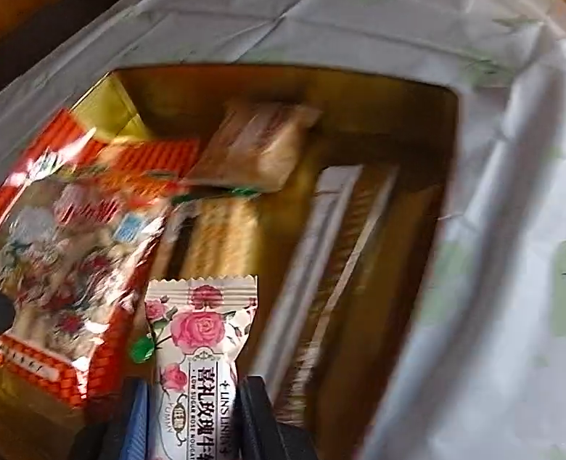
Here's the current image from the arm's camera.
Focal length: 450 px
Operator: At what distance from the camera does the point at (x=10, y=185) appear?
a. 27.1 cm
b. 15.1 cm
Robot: a.
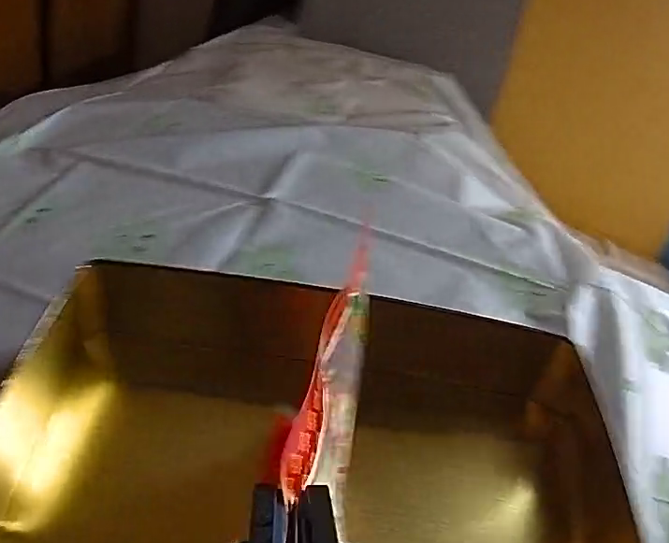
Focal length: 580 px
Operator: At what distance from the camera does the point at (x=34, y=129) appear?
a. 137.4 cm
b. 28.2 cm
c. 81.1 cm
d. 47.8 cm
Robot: d.
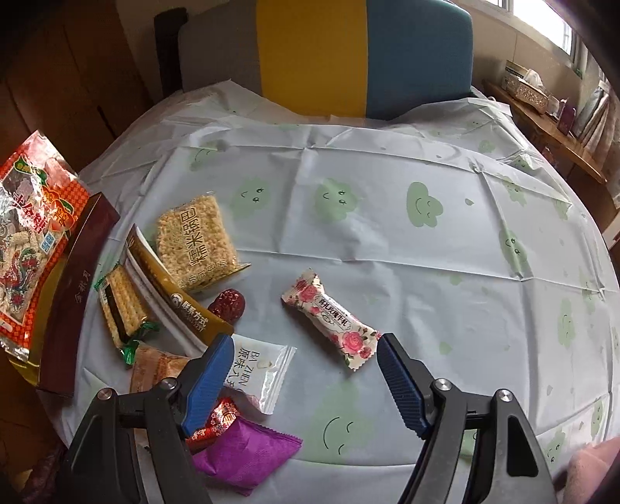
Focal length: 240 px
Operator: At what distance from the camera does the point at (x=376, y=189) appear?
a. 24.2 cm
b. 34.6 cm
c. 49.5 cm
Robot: a.
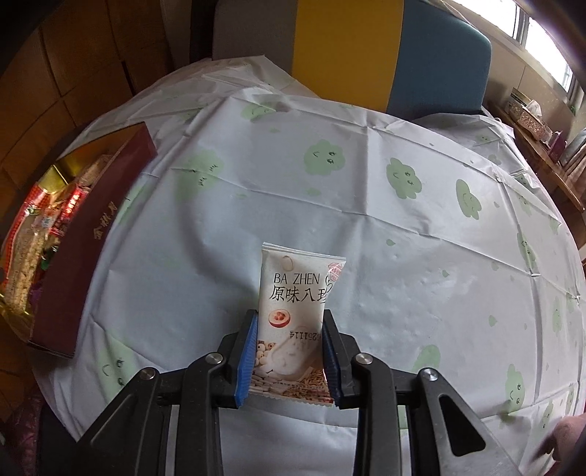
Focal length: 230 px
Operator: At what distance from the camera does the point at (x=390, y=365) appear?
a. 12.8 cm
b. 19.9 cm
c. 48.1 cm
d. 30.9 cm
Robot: a.
